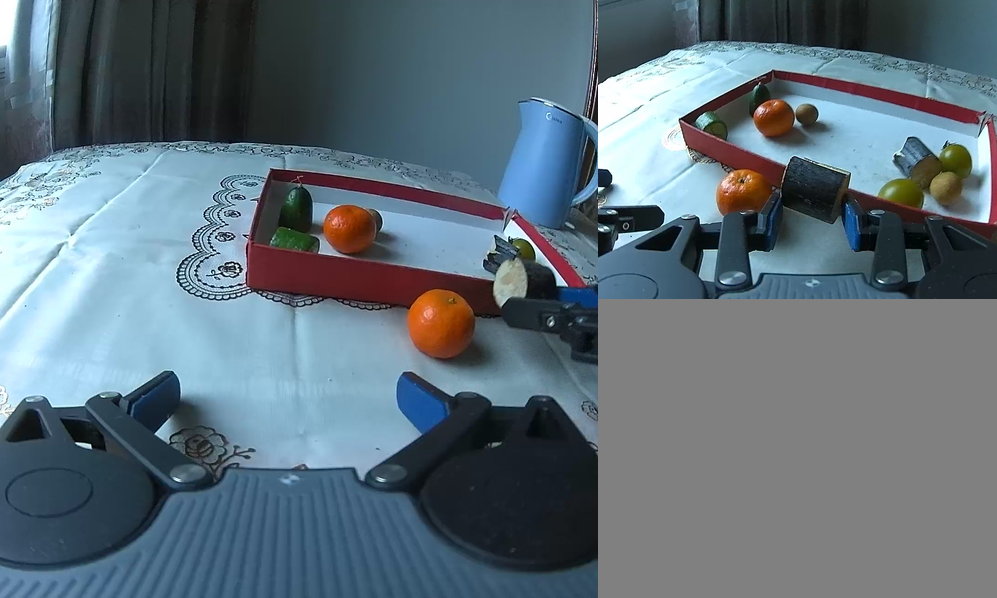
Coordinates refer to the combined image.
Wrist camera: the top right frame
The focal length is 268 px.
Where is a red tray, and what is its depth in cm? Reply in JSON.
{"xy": [750, 157], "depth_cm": 22.2}
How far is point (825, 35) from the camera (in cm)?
125.0
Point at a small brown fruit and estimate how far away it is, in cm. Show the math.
Location: (806, 114)
Edge pixels: (798, 105), (815, 122)
Size in the image = √((815 - 798)² + (122 - 105)²) = 24 px
True size ≈ 2.8 cm
Distance from the camera = focal length × true size / size in the image = 268 × 2.8 / 24 = 31.3 cm
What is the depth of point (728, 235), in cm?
7.7
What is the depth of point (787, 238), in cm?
18.7
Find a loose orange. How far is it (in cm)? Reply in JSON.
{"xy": [743, 192], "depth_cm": 18.4}
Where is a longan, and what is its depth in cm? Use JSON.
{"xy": [945, 188], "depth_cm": 19.7}
